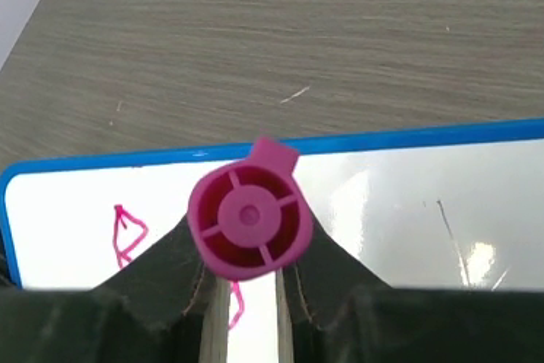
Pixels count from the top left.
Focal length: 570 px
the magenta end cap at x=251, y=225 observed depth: 8.3 centimeters
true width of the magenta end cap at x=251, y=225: 1.7 centimeters
